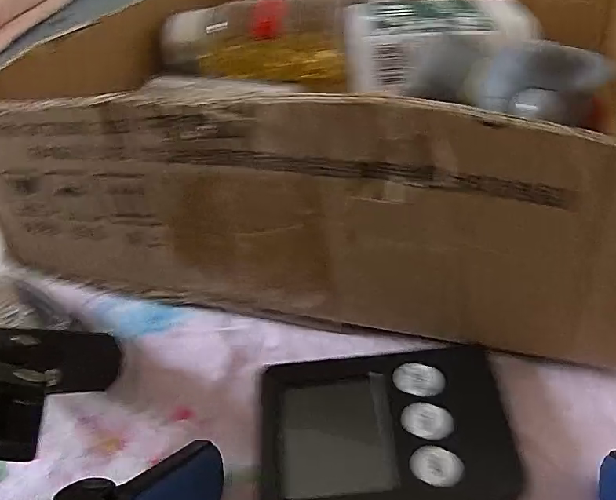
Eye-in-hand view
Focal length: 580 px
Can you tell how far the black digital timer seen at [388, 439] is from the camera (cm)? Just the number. 14.5
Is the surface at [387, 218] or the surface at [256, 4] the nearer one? surface at [387, 218]
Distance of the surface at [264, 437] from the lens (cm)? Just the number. 15.0
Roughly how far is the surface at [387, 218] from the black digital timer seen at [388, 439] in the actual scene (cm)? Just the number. 5.6
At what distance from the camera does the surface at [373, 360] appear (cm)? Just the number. 16.5
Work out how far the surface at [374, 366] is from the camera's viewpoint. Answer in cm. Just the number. 16.3
